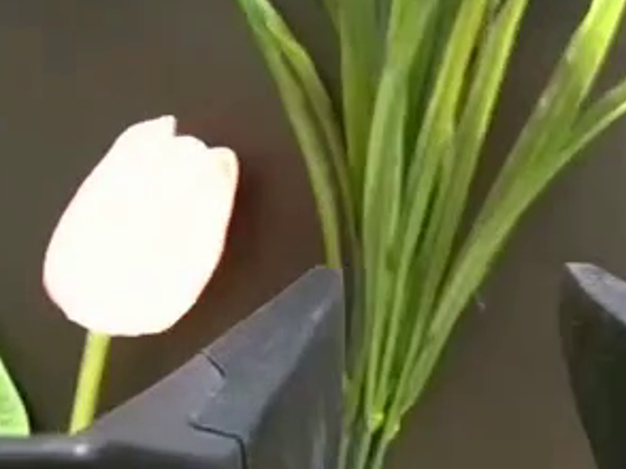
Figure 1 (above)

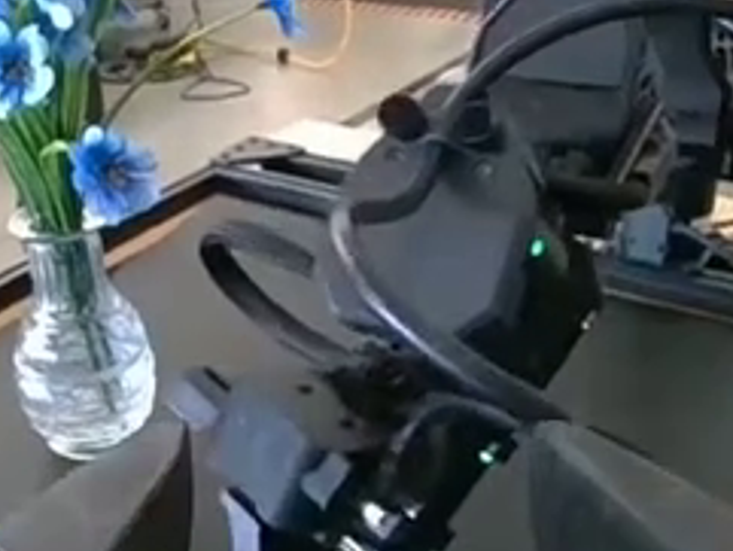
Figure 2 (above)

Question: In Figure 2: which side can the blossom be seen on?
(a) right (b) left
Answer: b

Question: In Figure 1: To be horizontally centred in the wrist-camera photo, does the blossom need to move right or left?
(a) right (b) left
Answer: a

